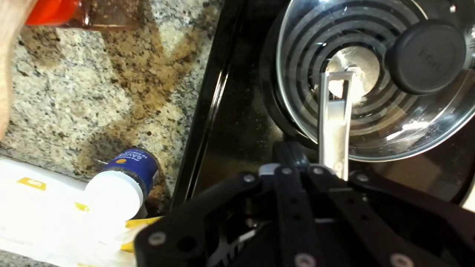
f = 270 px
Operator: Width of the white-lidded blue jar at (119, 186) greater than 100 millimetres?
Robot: no
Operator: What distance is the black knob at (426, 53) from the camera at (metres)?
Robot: about 0.194 metres
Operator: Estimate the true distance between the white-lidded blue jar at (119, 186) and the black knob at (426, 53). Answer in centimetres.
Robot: about 32.1 centimetres
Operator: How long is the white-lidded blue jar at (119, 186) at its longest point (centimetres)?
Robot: about 10.0 centimetres
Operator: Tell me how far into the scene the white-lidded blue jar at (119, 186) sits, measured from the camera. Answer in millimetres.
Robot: about 317 millimetres
